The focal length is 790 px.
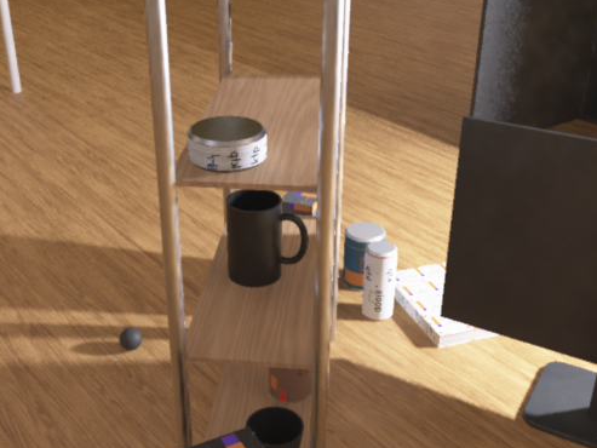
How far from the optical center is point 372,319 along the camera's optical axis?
4.532 ft

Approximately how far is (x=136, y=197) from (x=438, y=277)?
0.73m

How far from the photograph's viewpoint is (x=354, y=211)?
176.0cm

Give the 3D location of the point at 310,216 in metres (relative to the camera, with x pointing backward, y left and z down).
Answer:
(-1.230, -0.018, -0.012)

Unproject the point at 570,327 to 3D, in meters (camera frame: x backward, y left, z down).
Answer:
(-1.147, -0.387, 0.147)

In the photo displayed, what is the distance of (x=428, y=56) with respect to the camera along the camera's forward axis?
286.7 cm

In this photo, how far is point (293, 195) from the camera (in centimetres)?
131.0

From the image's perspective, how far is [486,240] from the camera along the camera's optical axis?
45.58 inches

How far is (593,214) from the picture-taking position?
3.492ft

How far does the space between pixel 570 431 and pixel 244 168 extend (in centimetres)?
64.1

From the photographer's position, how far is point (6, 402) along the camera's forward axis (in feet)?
3.85

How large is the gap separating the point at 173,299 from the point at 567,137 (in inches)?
21.66

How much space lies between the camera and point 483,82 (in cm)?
199.1

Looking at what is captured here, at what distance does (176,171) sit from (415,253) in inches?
33.80

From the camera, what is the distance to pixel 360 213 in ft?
5.74

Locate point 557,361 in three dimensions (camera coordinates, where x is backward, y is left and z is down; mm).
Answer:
(-1277, -410, 218)

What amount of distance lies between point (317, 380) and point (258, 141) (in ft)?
0.92
